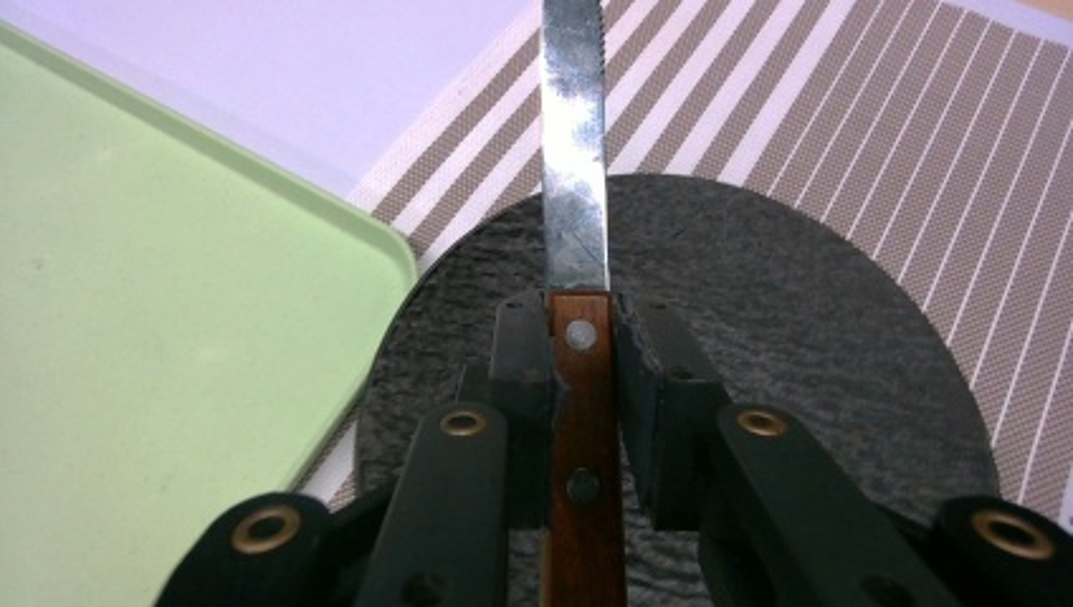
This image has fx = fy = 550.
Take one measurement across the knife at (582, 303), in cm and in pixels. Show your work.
Real size ≈ 1.1 cm
Edge pixels: (547, 303), (611, 303)
Size in pixels = 611 − 547 = 64 px
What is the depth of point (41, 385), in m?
0.221
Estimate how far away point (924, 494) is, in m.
0.178
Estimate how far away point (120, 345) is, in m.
0.226
